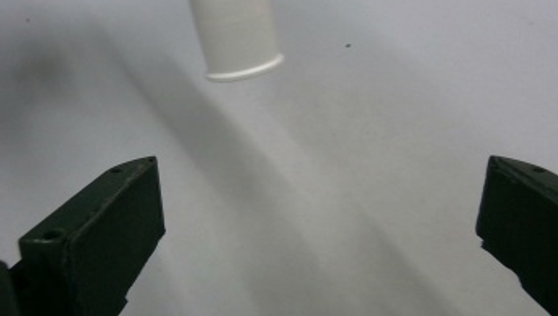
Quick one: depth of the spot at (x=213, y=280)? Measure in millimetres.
126 mm

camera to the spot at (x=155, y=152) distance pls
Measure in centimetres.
15.8 cm

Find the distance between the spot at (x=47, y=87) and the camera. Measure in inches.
7.1 in

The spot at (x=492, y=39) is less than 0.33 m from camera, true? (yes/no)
yes

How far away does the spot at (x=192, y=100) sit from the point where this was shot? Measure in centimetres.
17.5 cm

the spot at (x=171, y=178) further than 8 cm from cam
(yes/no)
yes

